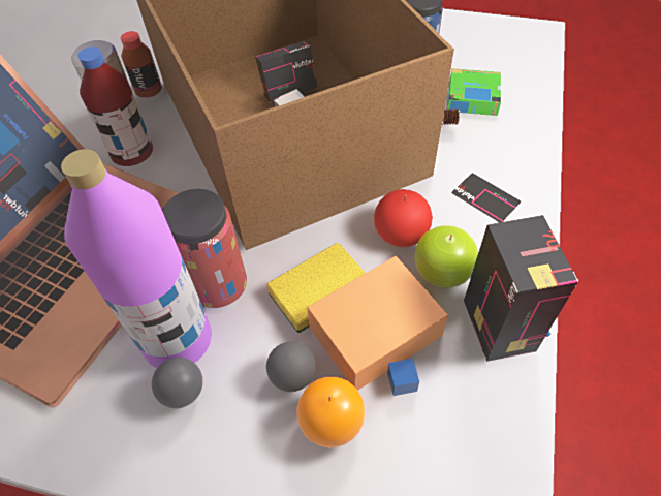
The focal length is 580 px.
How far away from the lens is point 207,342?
70.1 cm

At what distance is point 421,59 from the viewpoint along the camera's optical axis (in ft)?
2.207

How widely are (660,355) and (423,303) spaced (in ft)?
3.194

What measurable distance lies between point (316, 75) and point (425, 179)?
293 millimetres

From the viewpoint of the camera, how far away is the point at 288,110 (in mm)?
637

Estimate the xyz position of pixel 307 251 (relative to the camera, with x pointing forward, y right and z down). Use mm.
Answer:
(788, -32, 5)

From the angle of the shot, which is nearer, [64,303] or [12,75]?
[64,303]

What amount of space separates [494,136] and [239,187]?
0.435m

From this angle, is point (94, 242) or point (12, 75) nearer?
point (94, 242)

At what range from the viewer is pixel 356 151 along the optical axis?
0.741 m

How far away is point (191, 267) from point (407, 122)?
328 millimetres

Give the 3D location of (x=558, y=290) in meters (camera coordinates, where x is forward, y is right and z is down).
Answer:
(0.570, 0.225, 0.042)

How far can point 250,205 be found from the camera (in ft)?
2.383

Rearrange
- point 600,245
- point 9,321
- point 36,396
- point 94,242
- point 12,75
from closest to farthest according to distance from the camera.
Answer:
point 94,242 → point 36,396 → point 9,321 → point 12,75 → point 600,245

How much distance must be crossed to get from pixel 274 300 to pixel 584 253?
1.090 m

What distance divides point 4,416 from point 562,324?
1.204m

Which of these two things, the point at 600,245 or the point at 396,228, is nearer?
the point at 396,228

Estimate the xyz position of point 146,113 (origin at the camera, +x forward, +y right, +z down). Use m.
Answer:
(0.963, -0.308, -0.225)

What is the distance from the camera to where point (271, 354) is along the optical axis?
650 millimetres

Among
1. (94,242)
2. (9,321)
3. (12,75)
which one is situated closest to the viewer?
(94,242)

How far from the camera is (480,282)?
2.156 ft

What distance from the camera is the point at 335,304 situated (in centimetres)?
67.8

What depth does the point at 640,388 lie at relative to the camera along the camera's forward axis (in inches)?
51.74
